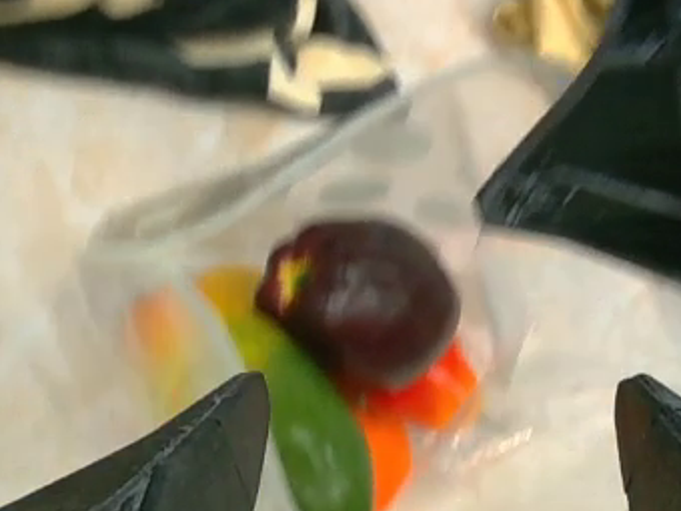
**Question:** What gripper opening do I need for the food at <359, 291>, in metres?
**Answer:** 0.076 m

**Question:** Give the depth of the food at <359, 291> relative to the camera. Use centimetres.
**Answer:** 29.2 cm

